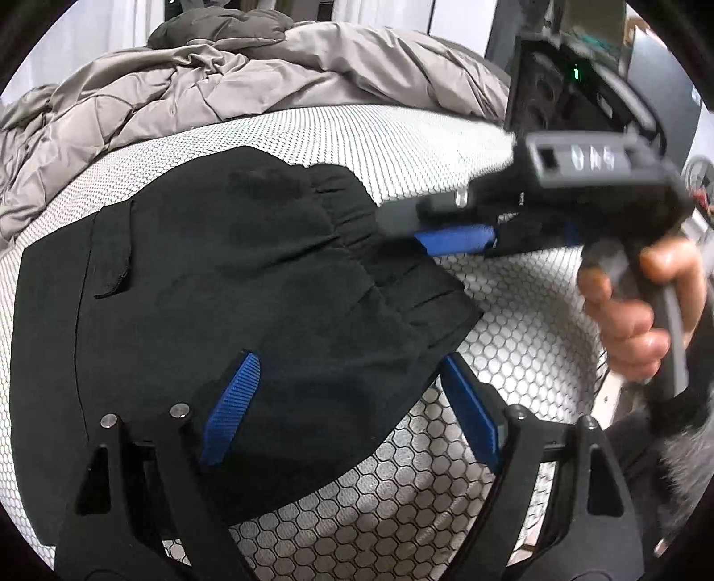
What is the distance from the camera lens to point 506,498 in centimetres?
4.1

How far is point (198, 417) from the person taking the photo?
0.070 m

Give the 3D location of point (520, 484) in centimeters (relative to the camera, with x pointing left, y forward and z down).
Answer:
(-4.1, 4.4, 4.7)

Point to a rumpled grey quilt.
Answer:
(188, 90)

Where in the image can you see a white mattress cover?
(402, 487)

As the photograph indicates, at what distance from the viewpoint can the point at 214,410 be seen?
0.247ft

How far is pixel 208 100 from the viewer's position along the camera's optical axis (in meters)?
0.390

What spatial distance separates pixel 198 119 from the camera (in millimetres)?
393

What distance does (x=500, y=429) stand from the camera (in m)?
0.067

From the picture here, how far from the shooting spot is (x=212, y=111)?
39.6cm

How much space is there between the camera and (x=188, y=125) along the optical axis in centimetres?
39.2
